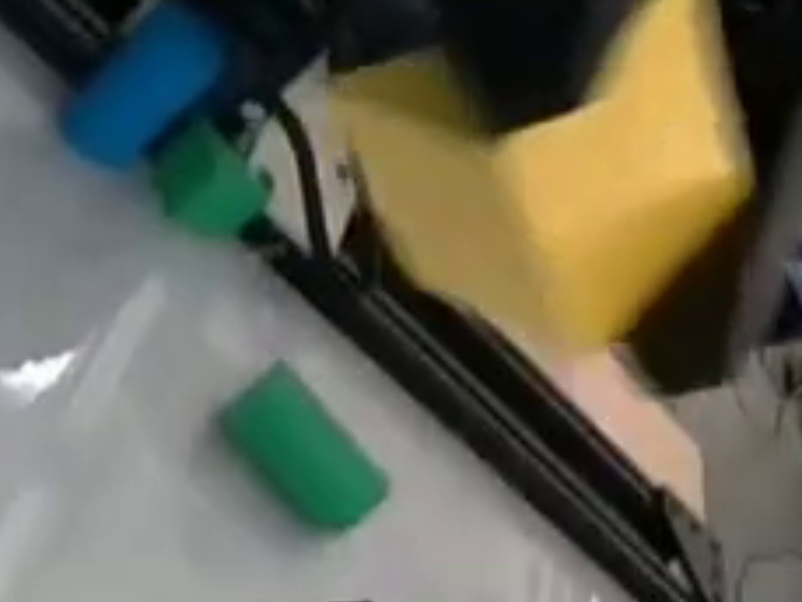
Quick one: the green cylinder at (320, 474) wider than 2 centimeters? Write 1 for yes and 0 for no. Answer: 1
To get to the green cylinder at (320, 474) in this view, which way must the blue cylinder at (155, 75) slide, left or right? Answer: Right
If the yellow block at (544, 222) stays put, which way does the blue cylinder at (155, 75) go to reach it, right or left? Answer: Right
